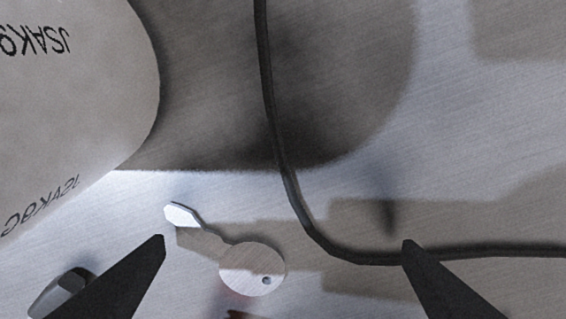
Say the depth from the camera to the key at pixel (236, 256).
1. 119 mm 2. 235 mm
1. 119 mm

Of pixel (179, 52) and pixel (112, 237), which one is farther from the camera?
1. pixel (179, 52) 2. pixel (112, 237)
2. pixel (112, 237)

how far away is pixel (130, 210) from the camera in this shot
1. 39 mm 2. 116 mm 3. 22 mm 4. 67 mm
2. 116 mm

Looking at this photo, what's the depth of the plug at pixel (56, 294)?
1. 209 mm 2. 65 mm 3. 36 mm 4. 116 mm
4. 116 mm

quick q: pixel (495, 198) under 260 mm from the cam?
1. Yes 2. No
1. Yes

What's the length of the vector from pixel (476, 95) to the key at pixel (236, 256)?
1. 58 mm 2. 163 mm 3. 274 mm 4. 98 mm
4. 98 mm

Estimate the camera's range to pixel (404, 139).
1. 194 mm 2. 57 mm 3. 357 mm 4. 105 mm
4. 105 mm

